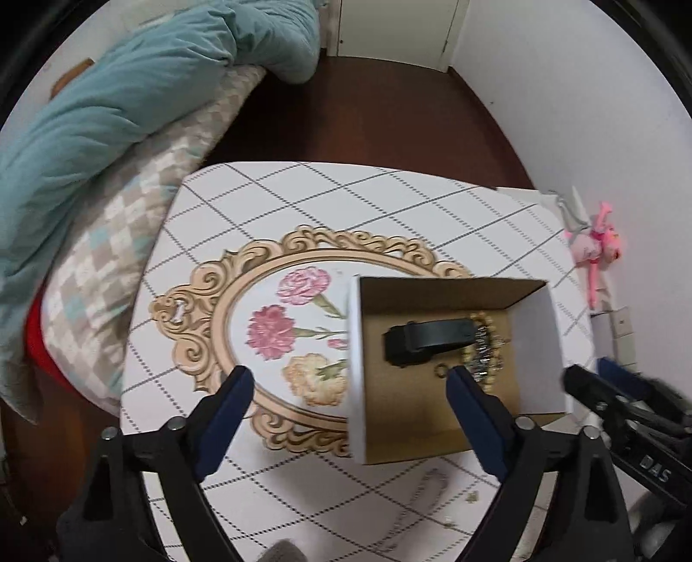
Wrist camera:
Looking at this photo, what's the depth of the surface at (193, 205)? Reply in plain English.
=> The distance from the camera to the surface at (193, 205) comes out to 270 mm.
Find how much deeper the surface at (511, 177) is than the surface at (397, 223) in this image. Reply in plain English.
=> The front-to-back separation from the surface at (397, 223) back to the surface at (511, 177) is 753 mm.
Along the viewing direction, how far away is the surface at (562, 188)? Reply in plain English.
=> Along the camera's viewing axis, the surface at (562, 188) is 711 mm out.
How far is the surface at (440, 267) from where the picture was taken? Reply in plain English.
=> By my estimate, the surface at (440, 267) is 264 mm from the camera.
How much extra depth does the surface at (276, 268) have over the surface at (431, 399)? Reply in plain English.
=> From the camera, the surface at (276, 268) is more distant than the surface at (431, 399) by 34 mm.
